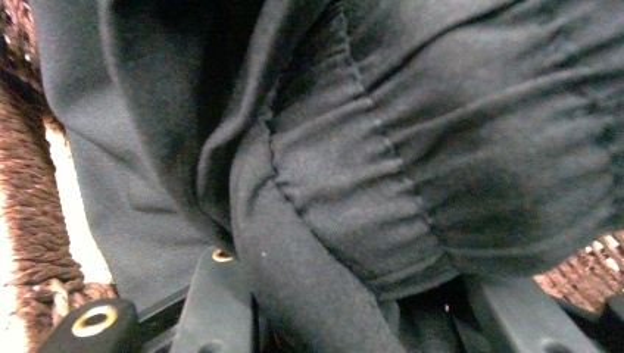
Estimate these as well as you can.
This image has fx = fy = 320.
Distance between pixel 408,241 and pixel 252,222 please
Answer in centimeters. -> 3.0 cm
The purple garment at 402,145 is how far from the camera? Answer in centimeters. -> Not found
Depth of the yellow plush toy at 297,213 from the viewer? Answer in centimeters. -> Can't see any yellow plush toy
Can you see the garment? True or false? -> True
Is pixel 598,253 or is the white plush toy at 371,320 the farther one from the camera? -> No white plush toy visible
